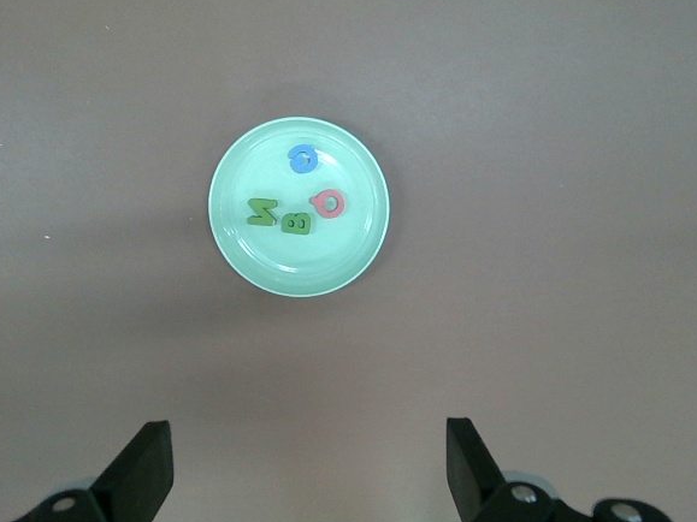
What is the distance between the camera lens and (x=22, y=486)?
0.619 m

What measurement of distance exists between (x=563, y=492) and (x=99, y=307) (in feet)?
2.127

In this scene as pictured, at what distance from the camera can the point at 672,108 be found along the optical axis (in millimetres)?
511

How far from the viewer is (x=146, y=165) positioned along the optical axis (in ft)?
1.705

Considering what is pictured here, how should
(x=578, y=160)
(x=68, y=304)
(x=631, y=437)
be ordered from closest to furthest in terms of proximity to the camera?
(x=578, y=160) < (x=68, y=304) < (x=631, y=437)

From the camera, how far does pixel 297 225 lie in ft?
1.737

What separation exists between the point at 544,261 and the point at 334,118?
0.296 m

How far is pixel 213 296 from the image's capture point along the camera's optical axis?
557 millimetres

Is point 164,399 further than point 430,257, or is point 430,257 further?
point 164,399

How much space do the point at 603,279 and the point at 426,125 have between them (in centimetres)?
28.1

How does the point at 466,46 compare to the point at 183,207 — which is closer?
the point at 466,46

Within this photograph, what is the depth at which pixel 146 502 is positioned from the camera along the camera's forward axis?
0.421 feet

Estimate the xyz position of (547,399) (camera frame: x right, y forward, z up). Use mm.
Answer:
(252, 594, -177)

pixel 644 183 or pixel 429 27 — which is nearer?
pixel 429 27

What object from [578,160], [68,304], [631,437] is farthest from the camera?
[631,437]

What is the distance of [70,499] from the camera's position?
104 millimetres

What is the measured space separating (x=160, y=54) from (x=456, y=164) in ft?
1.130

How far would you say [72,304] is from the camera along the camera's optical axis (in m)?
0.558

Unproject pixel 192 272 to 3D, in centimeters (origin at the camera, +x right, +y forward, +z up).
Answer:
(-18.6, 55.0, -1.3)

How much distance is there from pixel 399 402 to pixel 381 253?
0.196 m

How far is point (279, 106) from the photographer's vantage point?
50.7 centimetres

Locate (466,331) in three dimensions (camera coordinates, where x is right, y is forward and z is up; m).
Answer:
(0.143, 0.571, -0.086)

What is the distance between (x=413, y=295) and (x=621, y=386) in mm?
294
